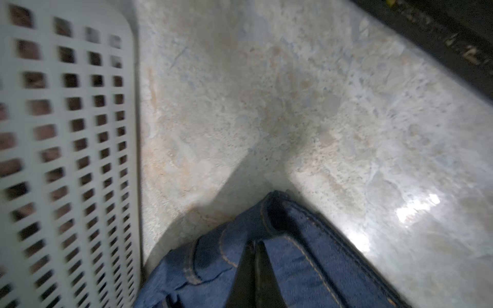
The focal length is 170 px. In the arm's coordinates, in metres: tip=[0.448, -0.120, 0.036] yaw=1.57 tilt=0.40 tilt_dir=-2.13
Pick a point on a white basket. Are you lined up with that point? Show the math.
White basket: at (70, 250)
Going straight down, the gripper lands at: (257, 236)
Offset right in the image ≈ -0.104 m
Offset up in the image ≈ -0.006 m
Image right, in the arm's axes = (cos(yaw), sin(yaw)) = (cos(1.57), sin(1.57)) = (0.001, 1.000)
Image up, in the arm's axes = (-sin(yaw), cos(yaw)) = (-1.000, 0.001)
Move = offset right * image right + offset up * image up = -0.104 * (0.001, 1.000) + (-0.006) * (-1.000, 0.001) = (0.006, -0.104) m
Target = tip + move = (0.448, -0.120) + (0.006, -0.104) = (0.454, -0.224) m
Length of the move = sqrt(0.006^2 + (-0.104)^2) = 0.104 m
Lined up (within 0.02 m)? 0.104 >= 0.02, so no
